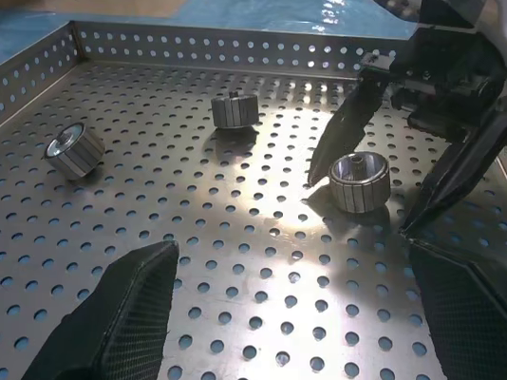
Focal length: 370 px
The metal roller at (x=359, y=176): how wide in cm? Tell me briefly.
It measures about 3.4 cm.
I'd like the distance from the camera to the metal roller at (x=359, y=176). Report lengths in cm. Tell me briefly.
Somewhere near 22.2 cm.
